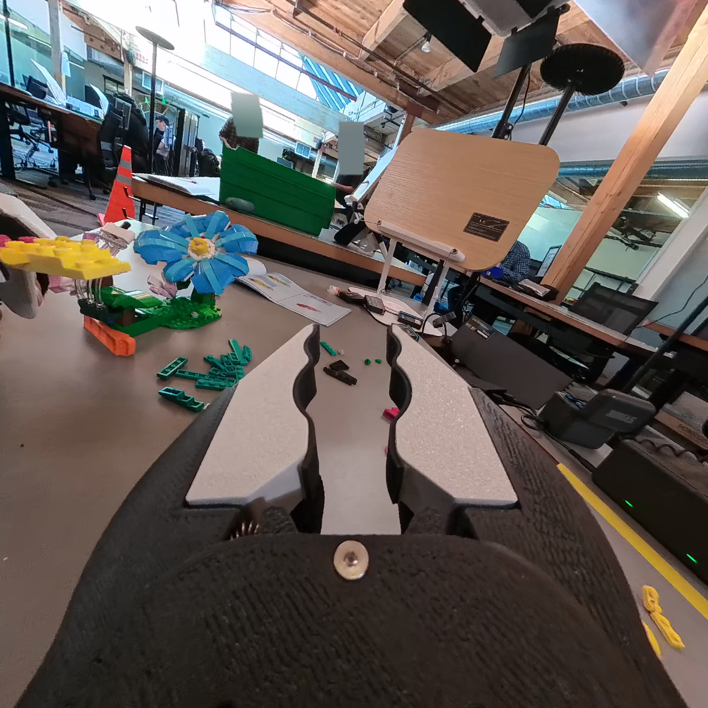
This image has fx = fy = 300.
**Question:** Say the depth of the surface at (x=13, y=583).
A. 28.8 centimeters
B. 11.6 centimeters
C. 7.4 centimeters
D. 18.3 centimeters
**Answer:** B

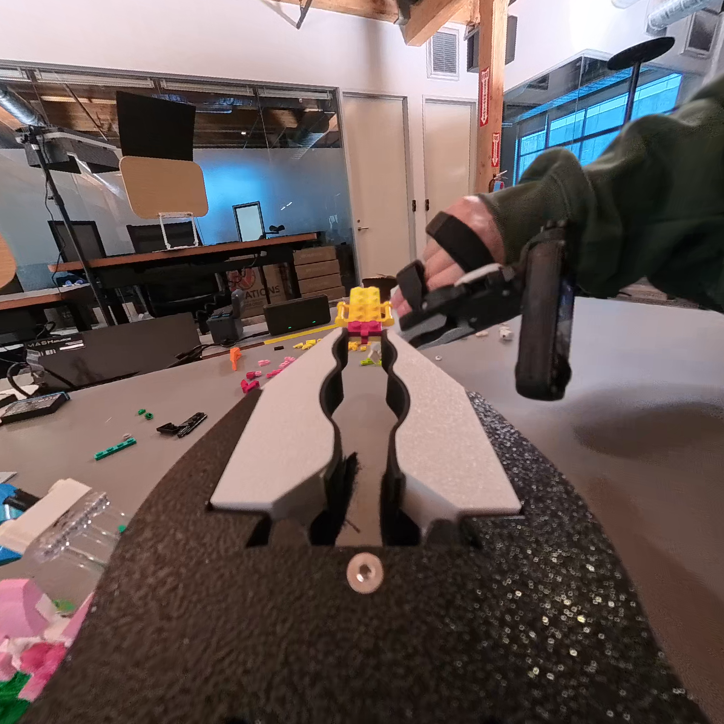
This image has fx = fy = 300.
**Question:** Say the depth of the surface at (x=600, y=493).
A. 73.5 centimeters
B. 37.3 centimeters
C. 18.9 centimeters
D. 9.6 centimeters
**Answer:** C

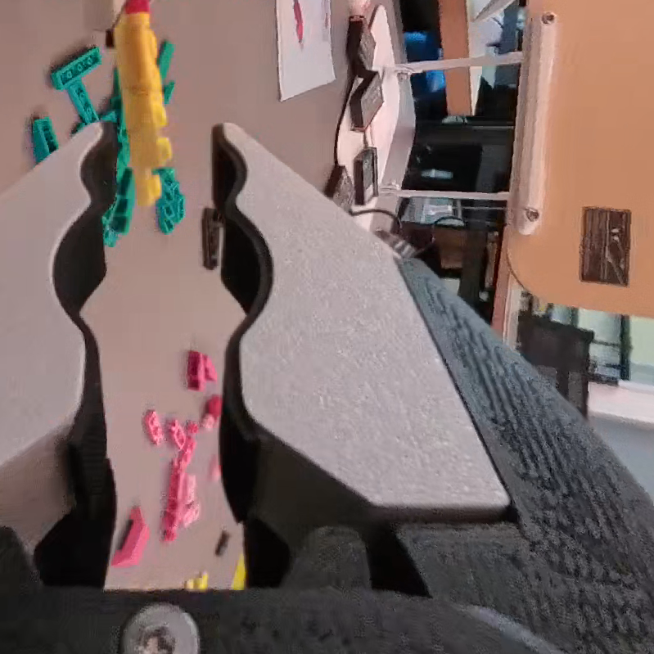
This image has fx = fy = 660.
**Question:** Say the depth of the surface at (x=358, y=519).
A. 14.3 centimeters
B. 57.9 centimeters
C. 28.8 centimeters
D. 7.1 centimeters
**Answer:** D

